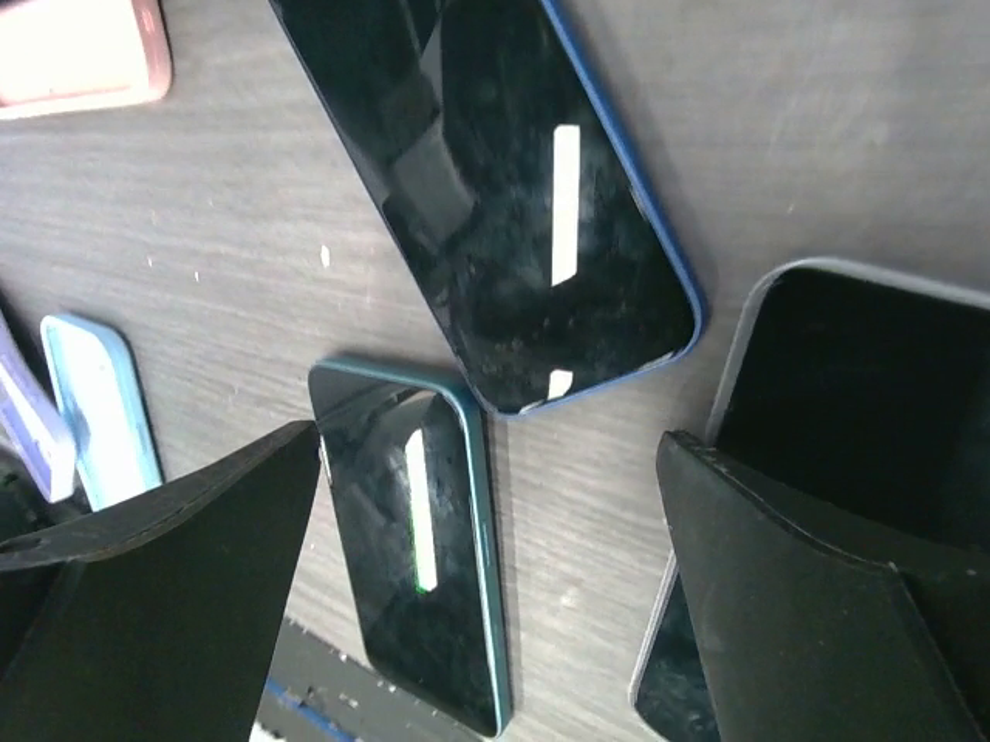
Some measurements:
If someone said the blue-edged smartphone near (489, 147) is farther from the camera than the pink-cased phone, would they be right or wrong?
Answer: Wrong.
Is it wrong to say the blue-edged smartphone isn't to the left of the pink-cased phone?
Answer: No.
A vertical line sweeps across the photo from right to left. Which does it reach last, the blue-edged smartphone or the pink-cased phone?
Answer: The pink-cased phone.
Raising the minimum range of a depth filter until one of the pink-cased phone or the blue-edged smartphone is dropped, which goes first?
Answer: The blue-edged smartphone.
